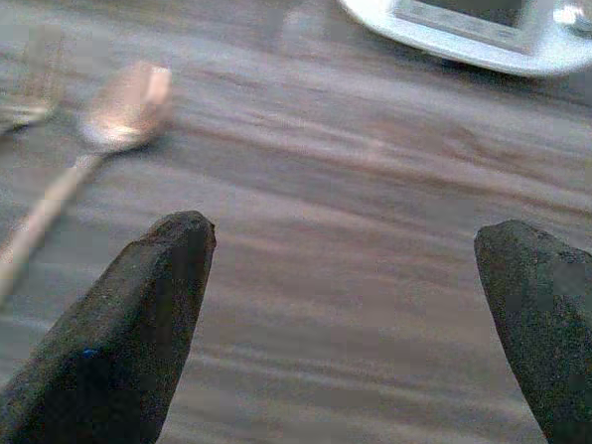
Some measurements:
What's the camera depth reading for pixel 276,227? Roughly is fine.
~19 centimeters
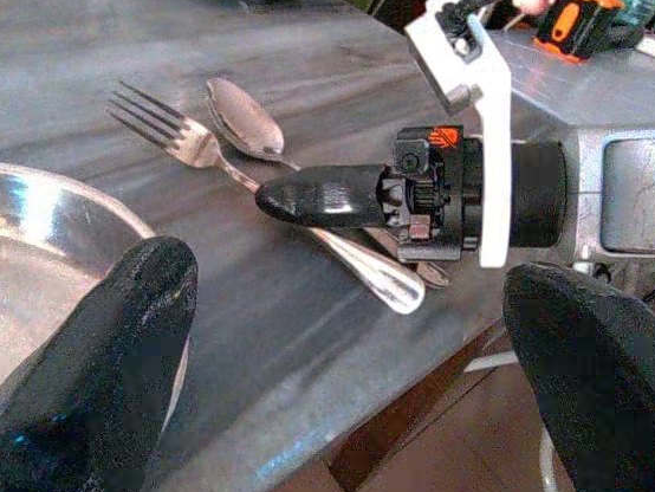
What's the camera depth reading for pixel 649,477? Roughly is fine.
~6 centimeters
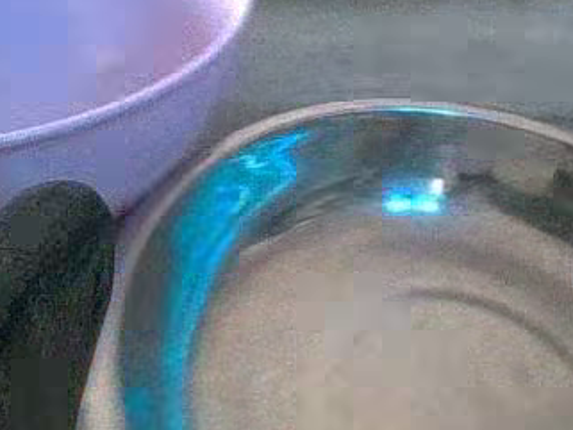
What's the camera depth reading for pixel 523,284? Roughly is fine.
~20 centimeters
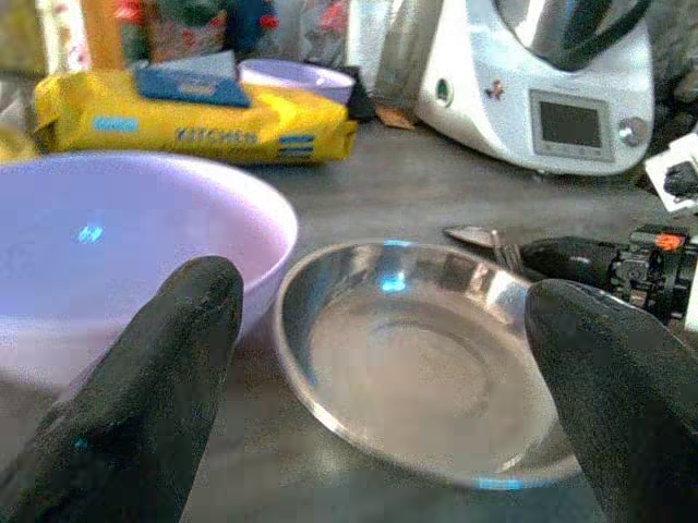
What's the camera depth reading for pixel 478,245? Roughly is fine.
~37 centimeters
